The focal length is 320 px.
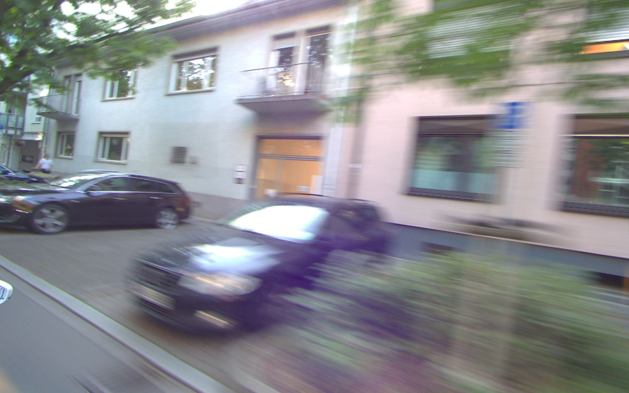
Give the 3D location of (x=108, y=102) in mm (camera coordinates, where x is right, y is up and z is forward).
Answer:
(-10588, 5090, 16539)

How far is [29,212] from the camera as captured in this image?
6.64m

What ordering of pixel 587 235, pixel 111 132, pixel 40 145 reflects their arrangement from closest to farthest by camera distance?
1. pixel 587 235
2. pixel 111 132
3. pixel 40 145

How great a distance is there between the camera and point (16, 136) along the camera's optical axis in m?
22.6

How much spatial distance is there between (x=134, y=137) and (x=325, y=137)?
10361 mm

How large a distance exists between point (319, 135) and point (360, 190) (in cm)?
221

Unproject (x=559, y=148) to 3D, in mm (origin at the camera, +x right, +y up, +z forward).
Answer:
(5075, 1132, 6733)

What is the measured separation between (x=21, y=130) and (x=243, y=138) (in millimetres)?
20647

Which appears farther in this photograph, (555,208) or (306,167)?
(306,167)

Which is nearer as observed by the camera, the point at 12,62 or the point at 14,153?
the point at 12,62

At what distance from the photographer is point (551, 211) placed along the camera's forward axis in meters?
6.76

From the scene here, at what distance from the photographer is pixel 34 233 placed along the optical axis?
7033 mm

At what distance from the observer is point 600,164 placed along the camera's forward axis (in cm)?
1067

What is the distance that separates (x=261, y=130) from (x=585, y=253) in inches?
364

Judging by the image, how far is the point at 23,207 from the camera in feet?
21.6

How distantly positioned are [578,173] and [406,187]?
7109 mm

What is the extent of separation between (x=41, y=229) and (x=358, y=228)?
22.3ft

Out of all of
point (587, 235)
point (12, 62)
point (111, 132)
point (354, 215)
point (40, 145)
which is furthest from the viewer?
point (40, 145)

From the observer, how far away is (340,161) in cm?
947

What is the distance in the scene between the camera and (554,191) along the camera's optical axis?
6.75 m

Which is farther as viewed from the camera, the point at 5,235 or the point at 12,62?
the point at 12,62

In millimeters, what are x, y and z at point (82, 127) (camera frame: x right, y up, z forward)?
(-12945, 4157, 17910)

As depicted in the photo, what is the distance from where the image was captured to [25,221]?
6.65m
